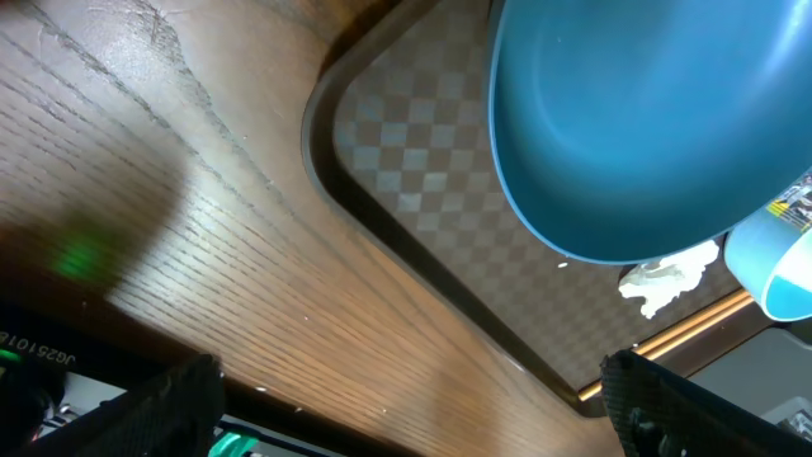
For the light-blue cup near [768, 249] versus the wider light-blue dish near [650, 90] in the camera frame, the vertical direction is down.
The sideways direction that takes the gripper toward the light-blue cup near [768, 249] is right.
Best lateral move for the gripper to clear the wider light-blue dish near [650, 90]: left.
